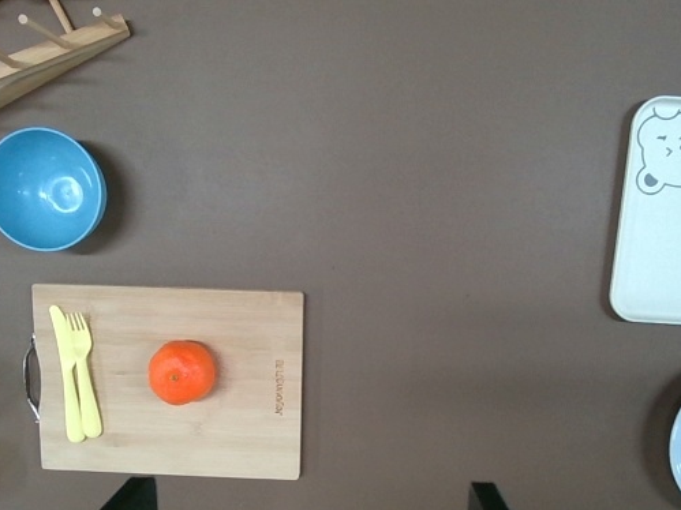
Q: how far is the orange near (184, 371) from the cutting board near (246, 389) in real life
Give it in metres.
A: 0.087 m
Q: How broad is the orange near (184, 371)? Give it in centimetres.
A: 7.7 cm
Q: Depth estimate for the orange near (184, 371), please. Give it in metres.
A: 0.595 m
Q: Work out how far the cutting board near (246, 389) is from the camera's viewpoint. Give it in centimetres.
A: 65.3 cm
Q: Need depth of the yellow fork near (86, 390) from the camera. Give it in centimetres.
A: 64.7 cm
